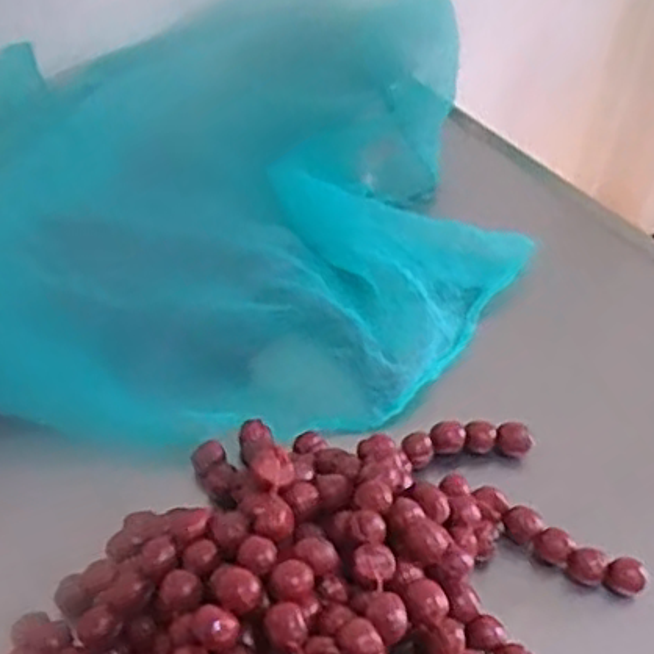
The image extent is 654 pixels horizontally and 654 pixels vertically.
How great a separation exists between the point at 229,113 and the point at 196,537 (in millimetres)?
670

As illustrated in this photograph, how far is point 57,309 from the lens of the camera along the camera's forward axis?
0.986 meters

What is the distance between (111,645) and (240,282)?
1.504ft

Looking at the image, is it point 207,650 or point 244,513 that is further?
point 244,513

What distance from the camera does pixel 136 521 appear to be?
798 mm

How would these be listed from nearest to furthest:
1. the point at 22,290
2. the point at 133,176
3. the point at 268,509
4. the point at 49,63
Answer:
the point at 268,509 < the point at 22,290 < the point at 133,176 < the point at 49,63

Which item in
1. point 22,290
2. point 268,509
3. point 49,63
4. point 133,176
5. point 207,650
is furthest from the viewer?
point 49,63

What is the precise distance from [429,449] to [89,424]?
359 mm

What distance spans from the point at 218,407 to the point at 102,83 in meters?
0.478

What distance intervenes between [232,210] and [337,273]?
14.5 centimetres

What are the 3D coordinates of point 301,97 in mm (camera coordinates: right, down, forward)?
(-37, -304, 1251)

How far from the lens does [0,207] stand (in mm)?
1056

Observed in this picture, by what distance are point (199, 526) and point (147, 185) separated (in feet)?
1.683

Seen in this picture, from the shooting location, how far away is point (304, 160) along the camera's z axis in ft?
3.983

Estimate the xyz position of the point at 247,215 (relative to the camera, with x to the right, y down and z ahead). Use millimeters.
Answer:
(-94, -130, 1077)

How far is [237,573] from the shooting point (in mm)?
655

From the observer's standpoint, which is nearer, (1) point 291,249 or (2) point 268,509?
(2) point 268,509

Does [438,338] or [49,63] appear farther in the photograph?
[49,63]

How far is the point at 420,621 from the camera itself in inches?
27.13

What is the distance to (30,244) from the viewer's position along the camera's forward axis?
101.6 cm

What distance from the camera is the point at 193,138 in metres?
1.140

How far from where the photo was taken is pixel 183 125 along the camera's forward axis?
1148mm

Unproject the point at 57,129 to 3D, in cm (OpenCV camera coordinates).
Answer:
(-33.6, -24.3, 113.1)
